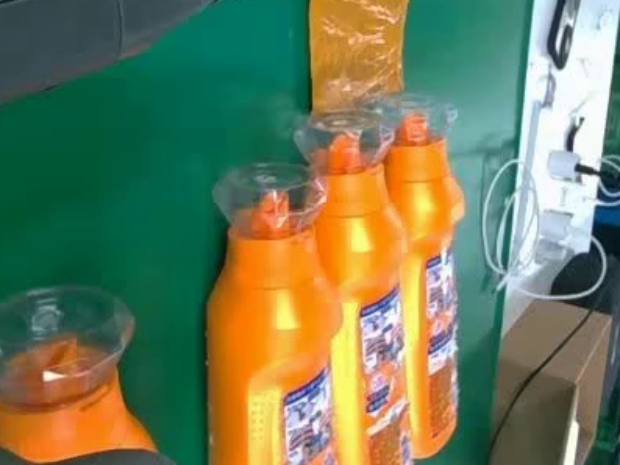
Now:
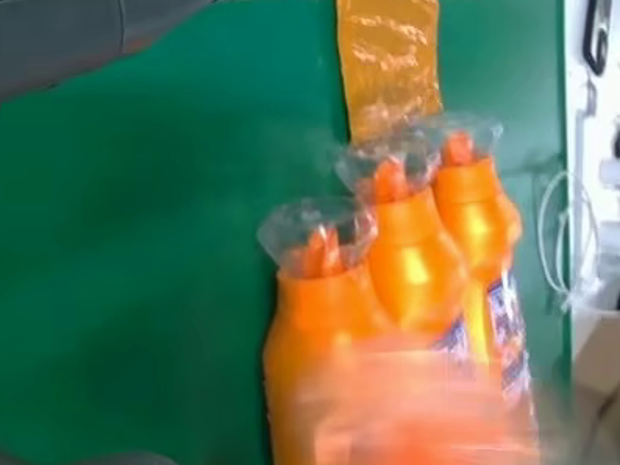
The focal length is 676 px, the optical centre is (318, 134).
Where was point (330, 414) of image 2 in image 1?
[265, 366]
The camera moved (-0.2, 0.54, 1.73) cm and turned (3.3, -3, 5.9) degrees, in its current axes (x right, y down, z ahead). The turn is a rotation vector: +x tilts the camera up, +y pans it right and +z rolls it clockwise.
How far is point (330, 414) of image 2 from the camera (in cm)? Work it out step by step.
In image 1: (265, 366)
Lens distortion: small
Without the rotation = (265, 366) rotated by (-3.3, 3, -5.9) degrees = (326, 412)
Disparity in x = 326 − 330 = -4 px, too small to triangulate
Depth ≈ 31.0 cm
